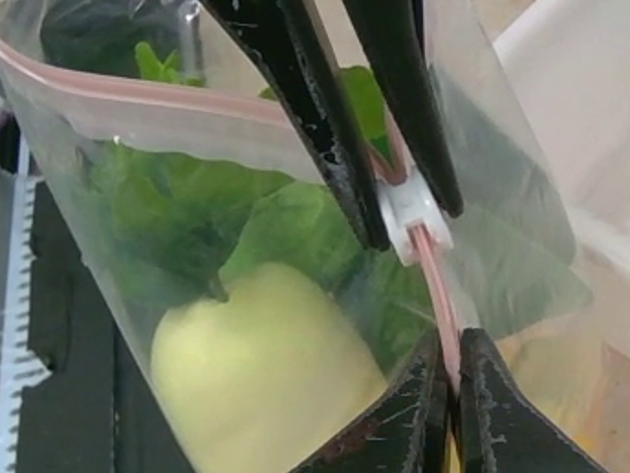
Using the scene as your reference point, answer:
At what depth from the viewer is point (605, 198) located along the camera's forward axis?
47.5cm

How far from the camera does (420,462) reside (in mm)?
87

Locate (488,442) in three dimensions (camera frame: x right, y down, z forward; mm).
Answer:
(20, 24, 90)

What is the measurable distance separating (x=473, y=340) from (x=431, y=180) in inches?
1.12

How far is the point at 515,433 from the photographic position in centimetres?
9.2

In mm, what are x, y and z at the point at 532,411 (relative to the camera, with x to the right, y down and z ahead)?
(28, 23, 100)

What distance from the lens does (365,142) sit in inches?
4.98

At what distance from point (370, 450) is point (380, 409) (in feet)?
0.046

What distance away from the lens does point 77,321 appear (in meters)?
0.510

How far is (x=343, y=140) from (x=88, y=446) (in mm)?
386

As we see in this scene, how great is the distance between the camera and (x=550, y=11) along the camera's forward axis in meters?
0.387

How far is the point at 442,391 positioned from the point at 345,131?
4.1 centimetres

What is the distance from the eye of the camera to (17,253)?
0.554m

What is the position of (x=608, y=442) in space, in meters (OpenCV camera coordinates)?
(0.154, 0.109, 0.396)

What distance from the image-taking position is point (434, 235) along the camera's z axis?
13.4cm

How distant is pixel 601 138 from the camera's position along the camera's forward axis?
1.579 feet
